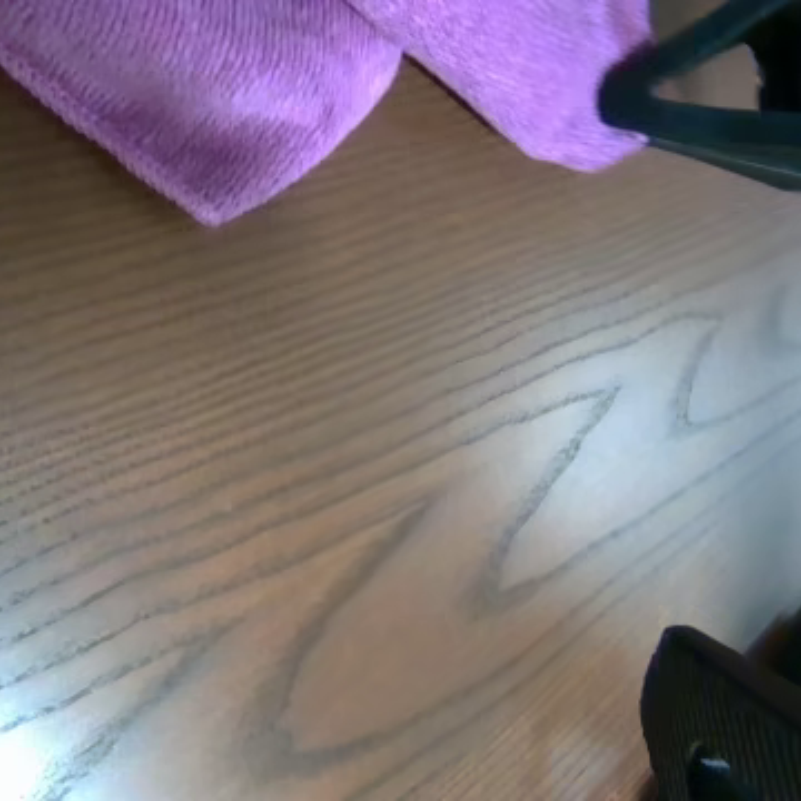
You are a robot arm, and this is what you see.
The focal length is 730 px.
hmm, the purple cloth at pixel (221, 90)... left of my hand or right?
left
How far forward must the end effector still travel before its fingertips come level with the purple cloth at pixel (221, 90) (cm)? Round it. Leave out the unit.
11
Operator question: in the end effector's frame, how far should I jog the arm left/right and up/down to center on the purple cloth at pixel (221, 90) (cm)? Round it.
left 2, then up 6
